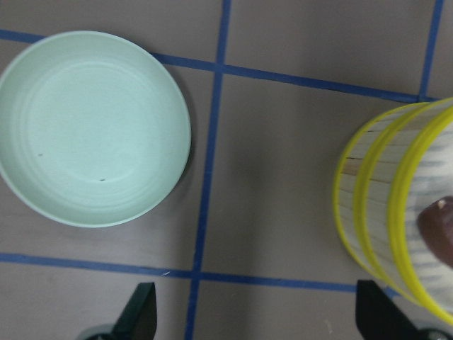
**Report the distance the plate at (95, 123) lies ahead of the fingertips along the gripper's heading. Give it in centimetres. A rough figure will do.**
21 centimetres

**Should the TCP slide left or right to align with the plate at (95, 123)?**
left

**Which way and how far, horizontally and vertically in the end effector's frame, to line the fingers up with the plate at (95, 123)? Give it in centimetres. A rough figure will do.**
16 centimetres left and 9 centimetres up

